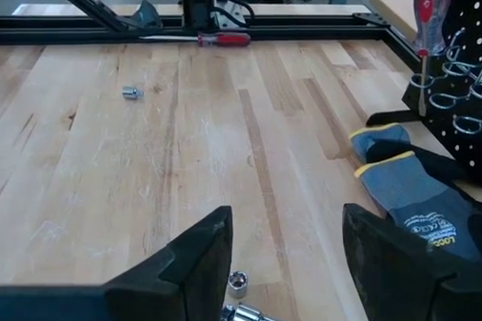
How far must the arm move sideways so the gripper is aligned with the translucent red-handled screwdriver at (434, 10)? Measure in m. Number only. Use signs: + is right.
+0.155
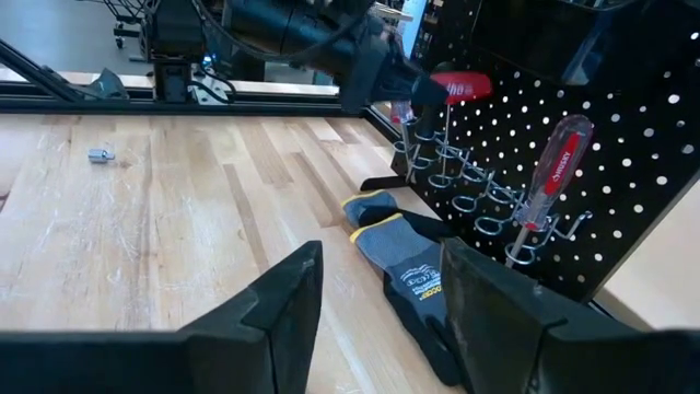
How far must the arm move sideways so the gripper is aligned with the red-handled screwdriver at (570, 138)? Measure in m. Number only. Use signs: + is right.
+0.143
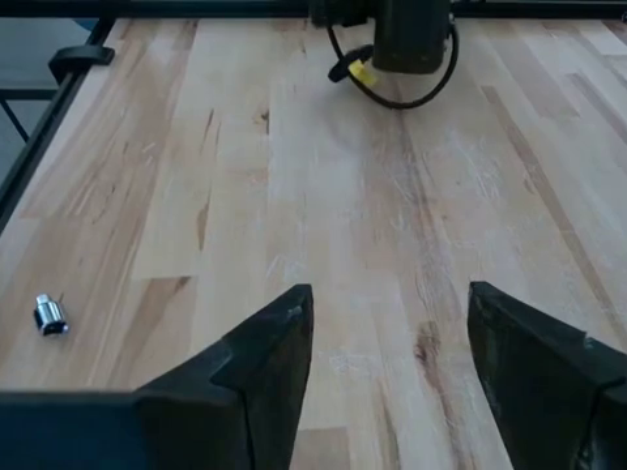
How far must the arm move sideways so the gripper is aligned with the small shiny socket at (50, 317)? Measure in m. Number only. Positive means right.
-0.188
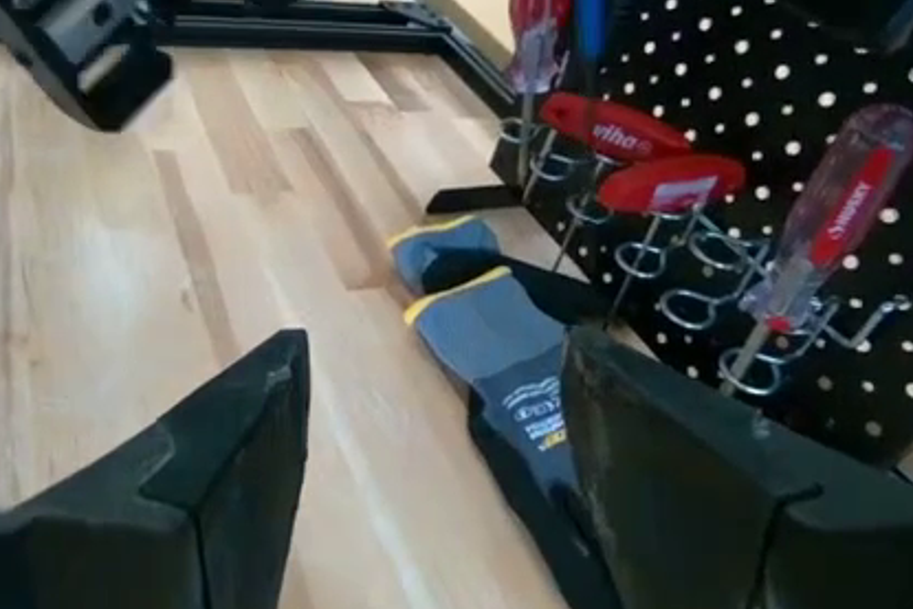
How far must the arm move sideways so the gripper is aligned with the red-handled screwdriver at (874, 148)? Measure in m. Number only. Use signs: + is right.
+0.158
